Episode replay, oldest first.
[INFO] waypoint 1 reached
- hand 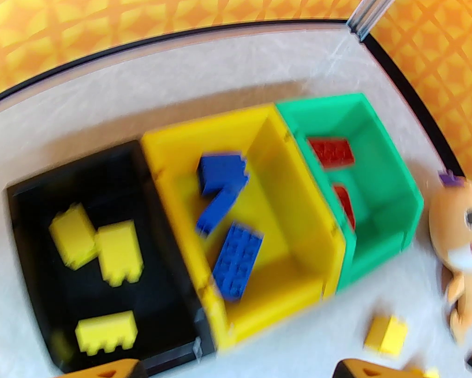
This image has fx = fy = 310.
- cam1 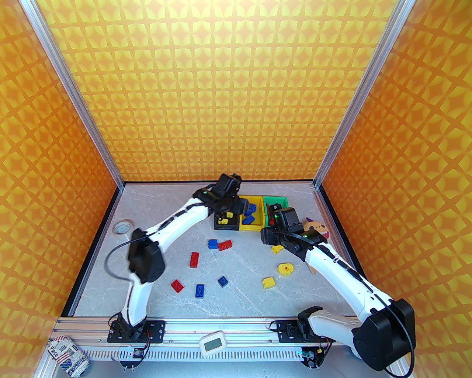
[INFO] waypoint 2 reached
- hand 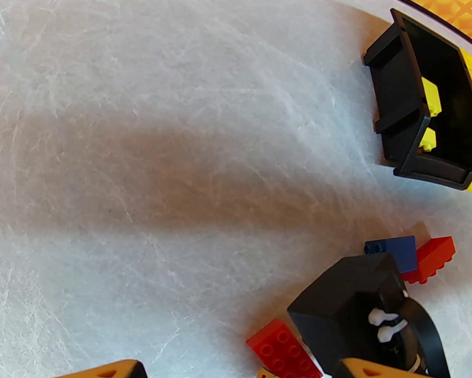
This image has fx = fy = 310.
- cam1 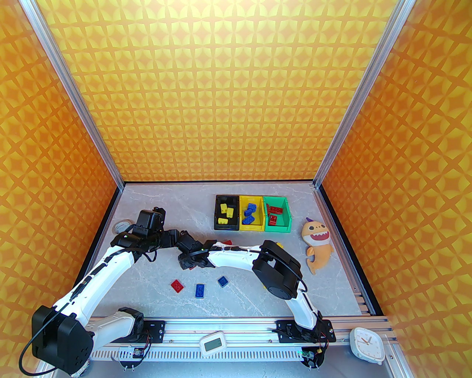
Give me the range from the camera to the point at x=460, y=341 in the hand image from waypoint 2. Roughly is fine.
~27 cm
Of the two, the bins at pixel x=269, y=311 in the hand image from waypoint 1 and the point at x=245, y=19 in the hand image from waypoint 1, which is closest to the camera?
The bins at pixel x=269, y=311 in the hand image from waypoint 1
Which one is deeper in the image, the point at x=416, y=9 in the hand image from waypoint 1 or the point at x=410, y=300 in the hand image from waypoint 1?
The point at x=416, y=9 in the hand image from waypoint 1
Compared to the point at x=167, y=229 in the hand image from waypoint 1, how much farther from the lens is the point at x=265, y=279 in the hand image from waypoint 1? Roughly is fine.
~8 cm
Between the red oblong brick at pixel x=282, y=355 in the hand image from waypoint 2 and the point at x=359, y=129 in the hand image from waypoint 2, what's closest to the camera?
The red oblong brick at pixel x=282, y=355 in the hand image from waypoint 2
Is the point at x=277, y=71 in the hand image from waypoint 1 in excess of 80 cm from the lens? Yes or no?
No
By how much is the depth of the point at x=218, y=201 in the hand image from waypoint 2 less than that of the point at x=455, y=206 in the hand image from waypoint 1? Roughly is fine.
6 cm
